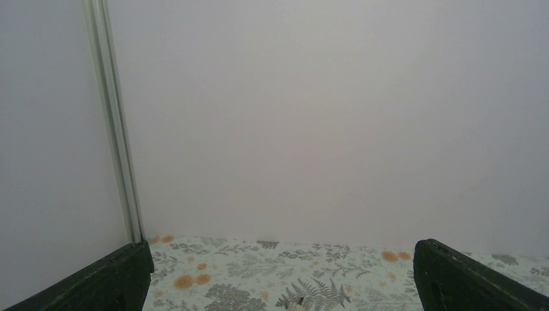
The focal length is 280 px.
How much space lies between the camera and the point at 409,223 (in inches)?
27.53

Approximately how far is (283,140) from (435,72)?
1.113 ft

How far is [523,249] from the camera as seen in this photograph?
715mm

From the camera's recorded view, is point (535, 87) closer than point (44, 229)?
No

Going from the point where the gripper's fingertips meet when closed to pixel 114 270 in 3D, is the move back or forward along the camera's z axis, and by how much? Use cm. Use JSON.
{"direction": "back", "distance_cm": 2.0}

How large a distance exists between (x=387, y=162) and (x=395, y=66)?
0.695 ft

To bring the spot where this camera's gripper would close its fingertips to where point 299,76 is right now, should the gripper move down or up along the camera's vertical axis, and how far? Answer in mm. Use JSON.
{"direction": "up", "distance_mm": 195}

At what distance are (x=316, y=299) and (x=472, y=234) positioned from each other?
44.6 centimetres

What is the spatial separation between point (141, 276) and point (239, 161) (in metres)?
0.566

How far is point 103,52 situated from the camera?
54.8 cm

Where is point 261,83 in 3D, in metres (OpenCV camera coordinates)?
(-0.030, -0.147, 0.583)

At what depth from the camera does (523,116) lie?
0.585m

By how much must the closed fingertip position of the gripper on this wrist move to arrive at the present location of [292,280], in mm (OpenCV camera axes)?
(37, 243, 524)

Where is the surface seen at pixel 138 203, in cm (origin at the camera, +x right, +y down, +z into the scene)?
(-34.5, 12.4, 70.4)

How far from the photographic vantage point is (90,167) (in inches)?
21.61

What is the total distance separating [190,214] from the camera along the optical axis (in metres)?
0.716

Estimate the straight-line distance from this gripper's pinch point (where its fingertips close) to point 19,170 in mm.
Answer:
477

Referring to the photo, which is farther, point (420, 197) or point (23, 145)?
point (420, 197)

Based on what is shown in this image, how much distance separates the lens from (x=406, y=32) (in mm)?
534

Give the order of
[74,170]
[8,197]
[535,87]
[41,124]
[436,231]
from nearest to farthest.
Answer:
[8,197]
[41,124]
[74,170]
[535,87]
[436,231]

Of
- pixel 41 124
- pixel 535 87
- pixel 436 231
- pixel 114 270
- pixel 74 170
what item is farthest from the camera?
pixel 436 231

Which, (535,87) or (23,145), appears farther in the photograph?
(535,87)

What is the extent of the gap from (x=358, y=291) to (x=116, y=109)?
64.9 centimetres

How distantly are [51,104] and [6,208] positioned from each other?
0.169 metres

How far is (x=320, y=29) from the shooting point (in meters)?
0.540

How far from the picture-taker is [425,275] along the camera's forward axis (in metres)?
0.087

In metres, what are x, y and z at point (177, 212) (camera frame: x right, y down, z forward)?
(-0.251, 0.148, 0.716)
